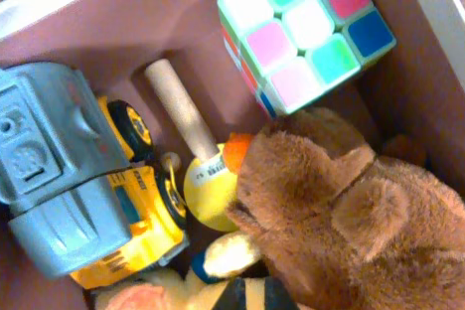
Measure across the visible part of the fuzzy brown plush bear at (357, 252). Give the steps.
Actual size: about 6.8 cm
Opposite edges: (318, 309), (418, 167)
Size in pixels = sqrt((418 - 318)^2 + (309 - 167)^2) = 174 px
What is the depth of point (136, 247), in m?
0.141
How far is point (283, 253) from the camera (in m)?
0.130
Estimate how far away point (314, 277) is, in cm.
12.1
